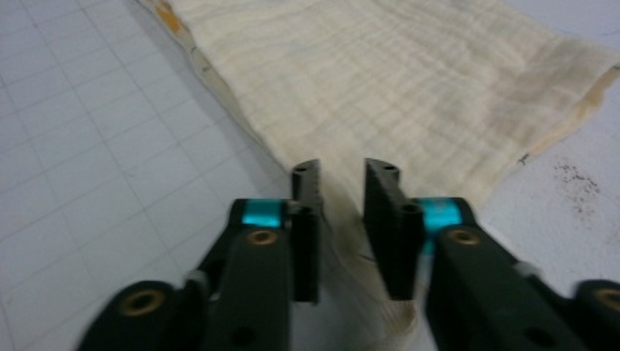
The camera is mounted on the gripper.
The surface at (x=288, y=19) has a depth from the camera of 16 centimetres.
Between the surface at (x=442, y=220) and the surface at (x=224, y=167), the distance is 8 centimetres.
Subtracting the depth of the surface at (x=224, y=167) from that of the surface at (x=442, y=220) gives -5 centimetres.
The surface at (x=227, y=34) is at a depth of 16 centimetres.
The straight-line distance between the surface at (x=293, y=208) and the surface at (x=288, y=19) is 13 centimetres.
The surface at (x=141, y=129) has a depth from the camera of 13 centimetres.
